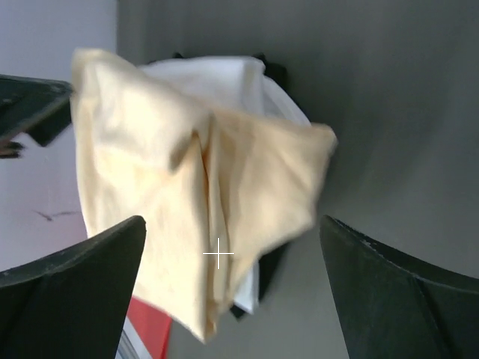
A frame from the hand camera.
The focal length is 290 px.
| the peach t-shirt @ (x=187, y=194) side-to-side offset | left 1.1 inches |
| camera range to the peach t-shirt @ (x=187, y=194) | 7.2 inches |
